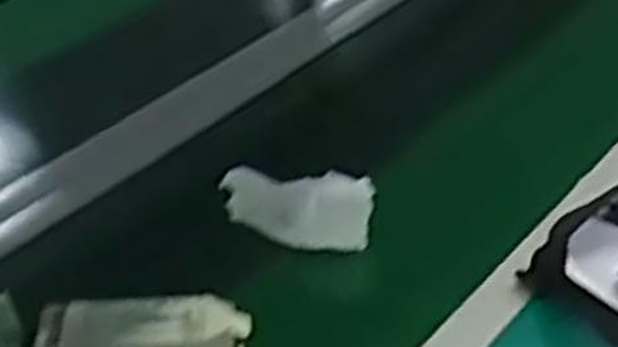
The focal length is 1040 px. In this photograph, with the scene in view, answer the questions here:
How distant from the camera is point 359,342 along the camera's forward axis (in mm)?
1283

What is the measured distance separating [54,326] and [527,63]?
0.728 m

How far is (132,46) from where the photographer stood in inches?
66.08

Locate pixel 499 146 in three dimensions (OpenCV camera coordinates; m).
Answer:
(0.236, -0.034, 1.288)

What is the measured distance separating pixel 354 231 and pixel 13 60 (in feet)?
2.538

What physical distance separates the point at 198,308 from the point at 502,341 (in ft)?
0.769

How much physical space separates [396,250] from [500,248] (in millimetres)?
166

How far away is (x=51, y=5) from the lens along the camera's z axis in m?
1.441

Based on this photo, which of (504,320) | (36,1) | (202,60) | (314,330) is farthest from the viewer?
(202,60)

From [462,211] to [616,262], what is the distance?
46.1 cm

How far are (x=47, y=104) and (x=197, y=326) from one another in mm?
957

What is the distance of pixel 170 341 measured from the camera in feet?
2.466

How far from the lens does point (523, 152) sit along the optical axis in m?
1.318

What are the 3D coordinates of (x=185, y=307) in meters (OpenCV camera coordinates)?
(-0.092, 0.100, 0.768)

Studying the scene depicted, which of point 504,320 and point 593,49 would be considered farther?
point 593,49

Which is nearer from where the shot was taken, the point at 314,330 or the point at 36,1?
the point at 314,330

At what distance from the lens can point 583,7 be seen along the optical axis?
1327mm

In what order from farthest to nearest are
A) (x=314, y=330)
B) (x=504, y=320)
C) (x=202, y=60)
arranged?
(x=202, y=60)
(x=314, y=330)
(x=504, y=320)

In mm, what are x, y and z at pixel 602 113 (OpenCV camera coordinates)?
(390, -80, 1380)

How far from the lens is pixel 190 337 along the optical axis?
2.466 feet

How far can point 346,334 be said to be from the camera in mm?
1277

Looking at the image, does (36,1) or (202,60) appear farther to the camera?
(202,60)

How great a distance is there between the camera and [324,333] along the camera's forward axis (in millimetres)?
1270
